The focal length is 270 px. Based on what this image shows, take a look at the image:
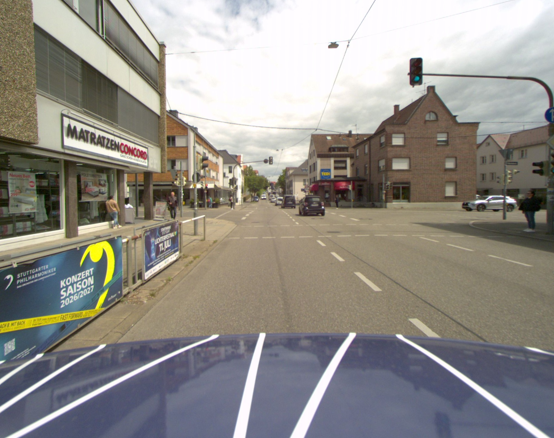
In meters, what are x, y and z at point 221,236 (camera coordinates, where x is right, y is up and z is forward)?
(-2.35, -0.72, 11.15)

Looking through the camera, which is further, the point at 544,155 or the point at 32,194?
the point at 544,155

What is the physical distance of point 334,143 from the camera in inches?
2228

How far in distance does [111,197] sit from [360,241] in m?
12.3

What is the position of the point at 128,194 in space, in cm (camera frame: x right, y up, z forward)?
(-2271, 375, 3923)

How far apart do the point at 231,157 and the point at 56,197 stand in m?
54.2

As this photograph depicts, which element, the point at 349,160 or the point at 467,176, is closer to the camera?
the point at 467,176

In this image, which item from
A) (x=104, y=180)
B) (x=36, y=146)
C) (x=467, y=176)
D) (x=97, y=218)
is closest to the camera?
(x=36, y=146)

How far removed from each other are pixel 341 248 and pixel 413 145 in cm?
2902

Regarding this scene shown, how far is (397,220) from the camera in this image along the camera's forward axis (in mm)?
18104

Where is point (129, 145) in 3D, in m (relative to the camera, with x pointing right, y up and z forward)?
(-7.03, 3.49, 12.13)

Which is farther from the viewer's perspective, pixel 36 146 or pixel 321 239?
pixel 321 239

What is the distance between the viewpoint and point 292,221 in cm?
1728

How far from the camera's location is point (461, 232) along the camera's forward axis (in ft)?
41.2

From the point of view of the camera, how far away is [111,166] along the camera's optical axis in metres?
11.0

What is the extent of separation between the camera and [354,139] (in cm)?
5818

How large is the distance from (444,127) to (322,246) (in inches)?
1243

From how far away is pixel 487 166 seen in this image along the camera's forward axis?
136ft

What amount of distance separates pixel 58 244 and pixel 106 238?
1470mm

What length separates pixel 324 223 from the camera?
1604 centimetres

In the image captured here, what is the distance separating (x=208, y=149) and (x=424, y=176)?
29414mm

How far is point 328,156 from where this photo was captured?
53.8m

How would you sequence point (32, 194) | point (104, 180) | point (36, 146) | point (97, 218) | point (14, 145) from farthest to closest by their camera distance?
point (97, 218) → point (104, 180) → point (32, 194) → point (36, 146) → point (14, 145)
